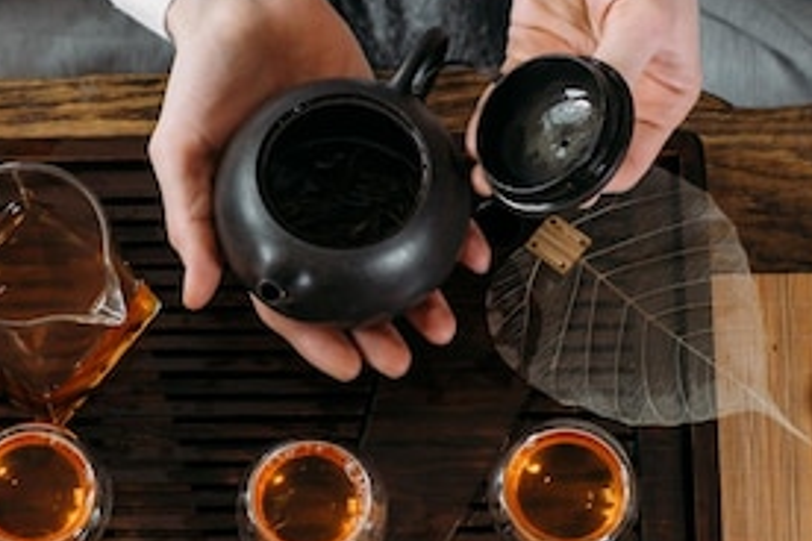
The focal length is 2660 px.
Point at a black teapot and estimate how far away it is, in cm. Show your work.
Location: (345, 195)
Endpoints: (263, 301), (445, 36)
Apparent span = √((445 - 263)² + (301 - 36)²) = 321 px
Actual span ≈ 12.1 cm
Depth = focal length · actual span / apparent span = 2660 · 12.1 / 321 = 100.3 cm
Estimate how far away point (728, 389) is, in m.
1.103
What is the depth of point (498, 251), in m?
1.096
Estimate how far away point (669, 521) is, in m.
1.065
